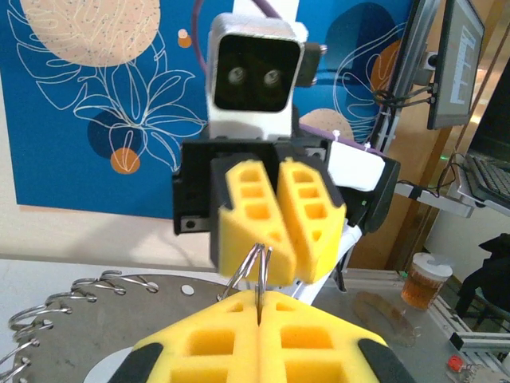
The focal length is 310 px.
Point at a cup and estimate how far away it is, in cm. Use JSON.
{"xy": [427, 275], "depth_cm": 75.5}
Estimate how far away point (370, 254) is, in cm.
112.8
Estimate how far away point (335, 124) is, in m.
0.71
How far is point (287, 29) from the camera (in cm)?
15.2
